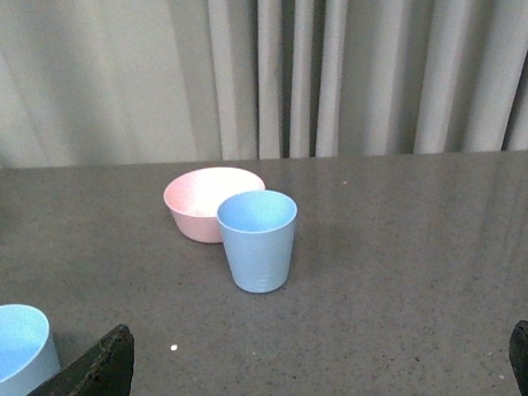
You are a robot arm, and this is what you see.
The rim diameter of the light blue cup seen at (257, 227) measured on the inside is 7.1 centimetres.
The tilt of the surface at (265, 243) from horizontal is 82 degrees.
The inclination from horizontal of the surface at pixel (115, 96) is 86 degrees.
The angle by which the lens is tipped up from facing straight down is 61 degrees.
